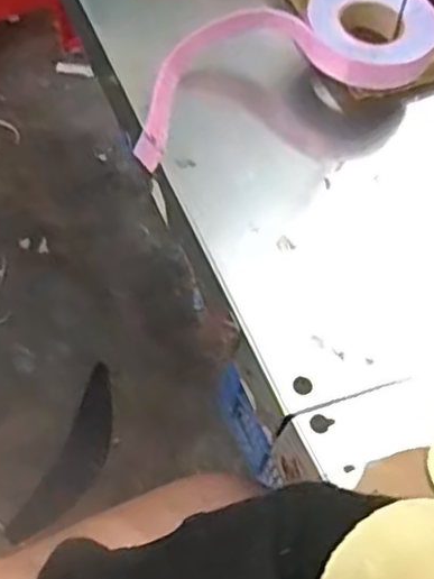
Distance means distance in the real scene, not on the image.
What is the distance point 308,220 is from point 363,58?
0.342ft

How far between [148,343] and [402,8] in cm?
78.9

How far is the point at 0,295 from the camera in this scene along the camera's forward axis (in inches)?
48.52

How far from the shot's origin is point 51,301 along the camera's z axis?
123.0cm

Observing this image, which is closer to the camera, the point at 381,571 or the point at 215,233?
the point at 381,571

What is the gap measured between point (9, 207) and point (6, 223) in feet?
0.13

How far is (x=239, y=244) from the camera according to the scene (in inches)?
17.11

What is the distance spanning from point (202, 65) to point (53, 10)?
1.07m

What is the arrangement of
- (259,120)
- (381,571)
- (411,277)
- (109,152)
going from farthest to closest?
(109,152)
(259,120)
(411,277)
(381,571)

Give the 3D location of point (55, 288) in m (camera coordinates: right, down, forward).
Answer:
(-0.265, 0.001, 1.242)

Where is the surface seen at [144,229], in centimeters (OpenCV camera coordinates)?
(-12.6, -10.1, 132.6)

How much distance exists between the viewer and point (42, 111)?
1426mm

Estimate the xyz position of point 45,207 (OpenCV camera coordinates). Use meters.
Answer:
(-0.300, -0.141, 1.339)

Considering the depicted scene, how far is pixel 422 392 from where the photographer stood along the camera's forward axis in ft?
1.28

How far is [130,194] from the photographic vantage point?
4.527ft

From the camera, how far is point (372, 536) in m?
0.19

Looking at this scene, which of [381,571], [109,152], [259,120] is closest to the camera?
[381,571]

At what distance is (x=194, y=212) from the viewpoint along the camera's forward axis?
1.482 feet

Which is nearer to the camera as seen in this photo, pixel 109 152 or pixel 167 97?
pixel 167 97

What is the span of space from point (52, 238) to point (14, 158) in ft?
0.64

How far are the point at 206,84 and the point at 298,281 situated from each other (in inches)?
6.02

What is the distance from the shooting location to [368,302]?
0.42 m

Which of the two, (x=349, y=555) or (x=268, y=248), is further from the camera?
(x=268, y=248)
